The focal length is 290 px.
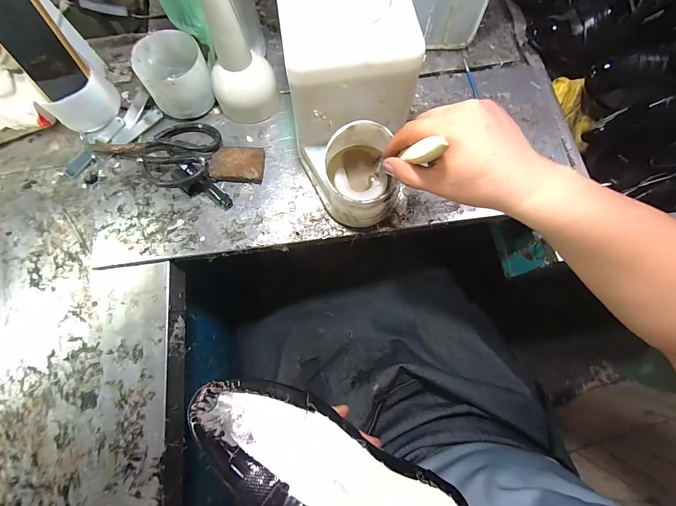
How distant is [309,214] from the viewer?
0.39 metres

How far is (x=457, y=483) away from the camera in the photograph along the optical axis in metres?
0.30

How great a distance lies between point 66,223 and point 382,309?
0.49m

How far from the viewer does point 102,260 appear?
0.38 m

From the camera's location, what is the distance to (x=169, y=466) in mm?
325

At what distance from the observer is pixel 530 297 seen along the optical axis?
1.05m

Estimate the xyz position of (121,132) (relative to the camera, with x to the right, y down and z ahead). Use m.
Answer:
(-0.320, -0.178, 0.432)

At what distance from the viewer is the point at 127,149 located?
40.2 centimetres

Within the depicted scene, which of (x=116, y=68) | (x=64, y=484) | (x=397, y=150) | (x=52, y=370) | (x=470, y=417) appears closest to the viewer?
(x=397, y=150)

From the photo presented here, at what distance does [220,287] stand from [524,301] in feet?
3.37

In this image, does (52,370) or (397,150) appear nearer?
(397,150)

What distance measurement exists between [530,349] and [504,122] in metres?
1.08

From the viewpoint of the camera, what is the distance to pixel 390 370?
1.403ft

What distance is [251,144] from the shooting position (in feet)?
1.37

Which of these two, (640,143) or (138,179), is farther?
(640,143)

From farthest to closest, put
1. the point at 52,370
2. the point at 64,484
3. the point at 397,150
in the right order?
1. the point at 52,370
2. the point at 64,484
3. the point at 397,150

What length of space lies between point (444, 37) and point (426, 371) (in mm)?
508

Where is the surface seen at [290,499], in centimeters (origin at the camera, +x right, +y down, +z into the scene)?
(-3.3, 17.0, 20.1)

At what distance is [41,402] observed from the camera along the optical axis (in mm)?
339

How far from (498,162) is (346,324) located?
40.4 centimetres

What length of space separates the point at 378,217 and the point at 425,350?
0.25 metres

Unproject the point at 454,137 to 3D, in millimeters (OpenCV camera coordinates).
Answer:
(91, -90, 227)
